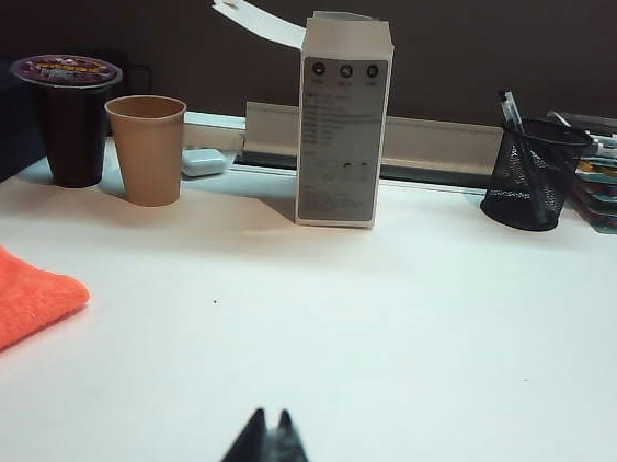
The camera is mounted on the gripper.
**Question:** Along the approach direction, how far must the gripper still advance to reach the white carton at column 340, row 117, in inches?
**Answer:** approximately 14.6in

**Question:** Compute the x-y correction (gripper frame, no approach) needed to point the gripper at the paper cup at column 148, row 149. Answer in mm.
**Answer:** 154mm to the left / 81mm down

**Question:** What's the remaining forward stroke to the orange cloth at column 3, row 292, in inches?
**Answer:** approximately 8.3in

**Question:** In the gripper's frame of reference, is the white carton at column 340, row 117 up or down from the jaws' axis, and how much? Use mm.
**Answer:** 48mm down

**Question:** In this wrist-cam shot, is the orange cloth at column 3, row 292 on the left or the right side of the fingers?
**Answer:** left

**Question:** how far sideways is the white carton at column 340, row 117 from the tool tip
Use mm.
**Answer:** 24mm to the right

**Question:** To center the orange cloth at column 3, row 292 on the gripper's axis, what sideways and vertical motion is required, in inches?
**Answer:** 8.2in to the left / 4.9in down

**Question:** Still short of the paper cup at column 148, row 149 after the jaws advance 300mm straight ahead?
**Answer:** yes

